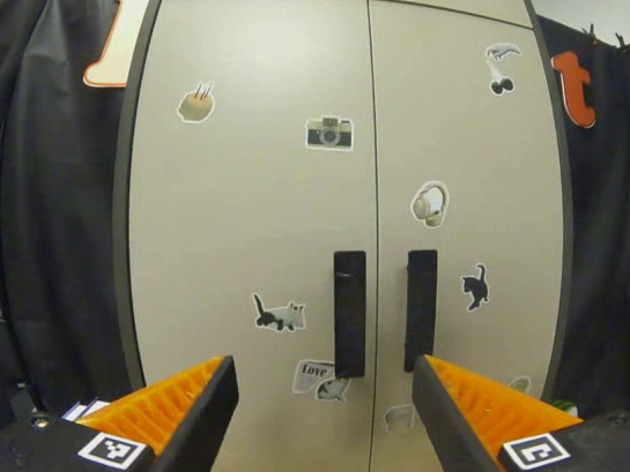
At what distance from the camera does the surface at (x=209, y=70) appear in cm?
34.2 cm from the camera.
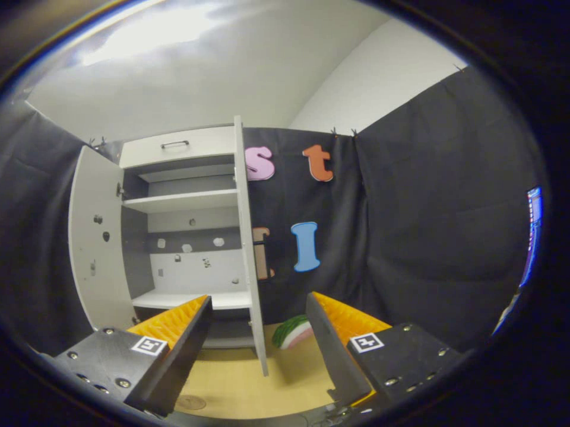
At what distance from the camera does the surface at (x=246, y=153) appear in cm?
105.0 cm from the camera.
